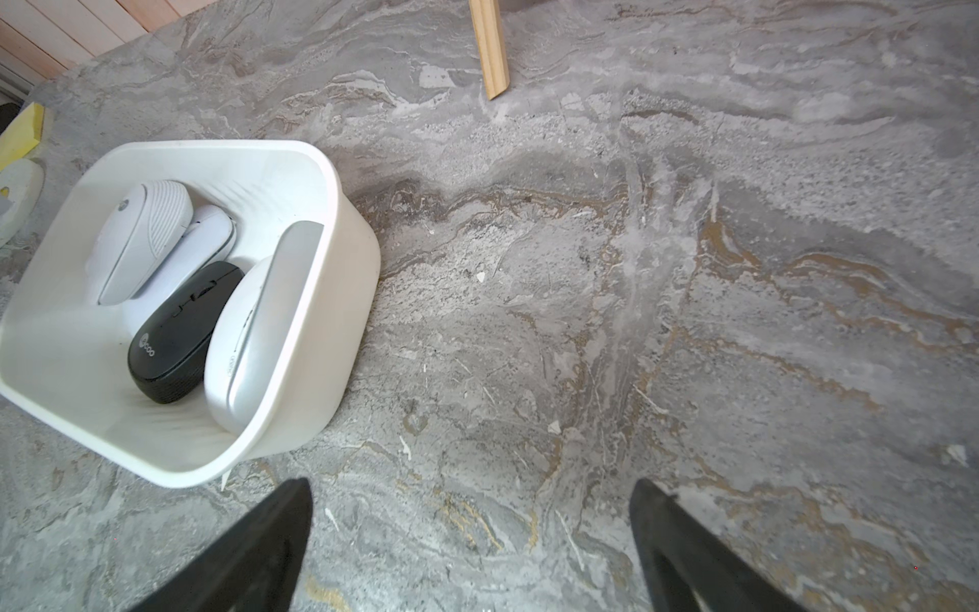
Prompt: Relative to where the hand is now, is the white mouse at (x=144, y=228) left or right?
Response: Left

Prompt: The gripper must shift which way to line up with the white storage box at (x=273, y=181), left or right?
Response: Left

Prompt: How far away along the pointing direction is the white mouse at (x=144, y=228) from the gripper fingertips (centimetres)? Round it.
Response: Around 17 centimeters

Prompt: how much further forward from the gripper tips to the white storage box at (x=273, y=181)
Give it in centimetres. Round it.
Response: Around 17 centimeters

